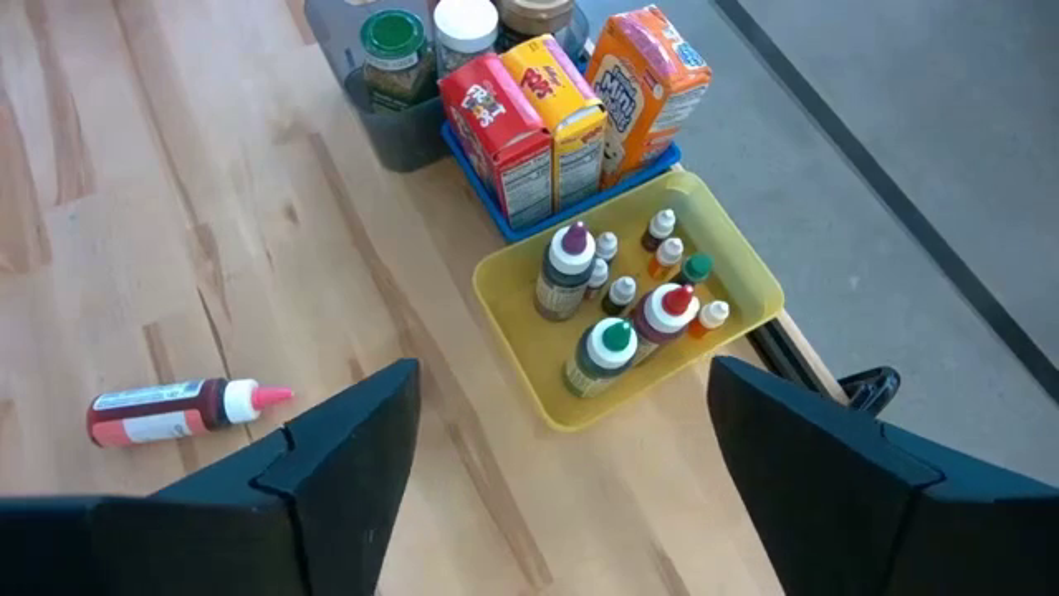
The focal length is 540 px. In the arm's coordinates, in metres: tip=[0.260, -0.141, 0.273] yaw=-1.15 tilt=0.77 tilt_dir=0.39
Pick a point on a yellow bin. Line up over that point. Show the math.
Yellow bin: at (538, 341)
Where the gripper would land: (528, 491)
Gap right in the picture ≈ 0.007 m
Gap up in the picture ≈ 0.107 m
Picture right, in the arm's axes = (cos(yaw), sin(yaw)) = (cos(-1.15), sin(-1.15)) = (0.408, -0.913)
Picture up, in the arm's axes = (-sin(yaw), cos(yaw)) = (0.913, 0.408)
Move = gap right × picture right + gap up × picture up = 0.007 × (0.408, -0.913) + 0.107 × (0.913, 0.408) = (0.101, 0.037) m
Goal = tip + move = (0.260, -0.141) + (0.101, 0.037) = (0.361, -0.104) m
Distance to move = √(0.101² + 0.037²) = 0.108 m
Lined up before the move (within 0.02 m)? 0.108 ≥ 0.02, so no
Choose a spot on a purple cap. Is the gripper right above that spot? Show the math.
Purple cap: at (575, 240)
Where the gripper would land: (528, 491)
Gap right in the picture ≈ 0.024 m
Gap up in the picture ≈ 0.134 m
Picture right, in the arm's axes = (cos(yaw), sin(yaw)) = (cos(-1.15), sin(-1.15)) = (0.408, -0.913)
Picture up, in the arm's axes = (-sin(yaw), cos(yaw)) = (0.913, 0.408)
Move = gap right × picture right + gap up × picture up = 0.024 × (0.408, -0.913) + 0.134 × (0.913, 0.408) = (0.132, 0.033) m
Goal = tip + move = (0.260, -0.141) + (0.132, 0.033) = (0.392, -0.108) m
Distance to move = √(0.132² + 0.033²) = 0.136 m
Lined up (within 0.02 m)? 0.136 ≥ 0.02, so no
